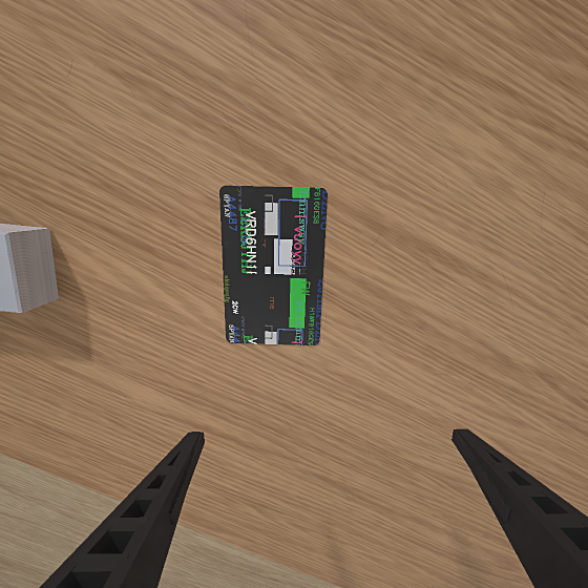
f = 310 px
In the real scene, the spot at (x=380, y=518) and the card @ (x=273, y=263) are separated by 20 cm, point to point.
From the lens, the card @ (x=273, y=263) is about 16 cm away.
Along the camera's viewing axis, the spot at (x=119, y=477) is 21 cm out.
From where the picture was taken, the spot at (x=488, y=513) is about 21 cm away.
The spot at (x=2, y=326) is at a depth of 18 cm.
